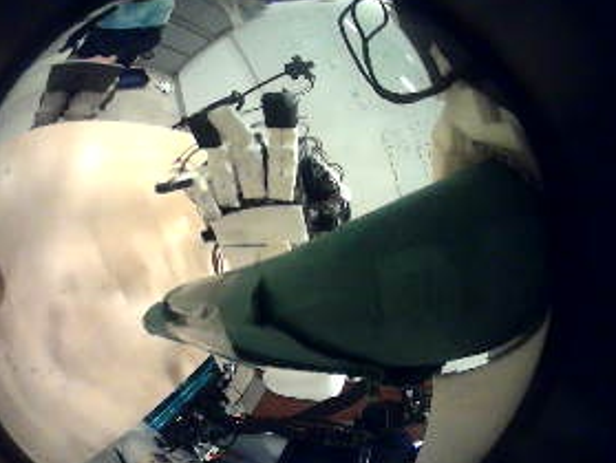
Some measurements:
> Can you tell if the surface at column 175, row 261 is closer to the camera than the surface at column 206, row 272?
Yes
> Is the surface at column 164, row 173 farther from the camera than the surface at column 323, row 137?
No
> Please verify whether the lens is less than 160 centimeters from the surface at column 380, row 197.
Yes
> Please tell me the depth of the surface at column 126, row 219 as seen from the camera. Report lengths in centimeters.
22.9
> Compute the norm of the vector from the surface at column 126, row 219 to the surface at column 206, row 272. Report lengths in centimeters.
28.5
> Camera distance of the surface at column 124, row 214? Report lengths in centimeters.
22.5
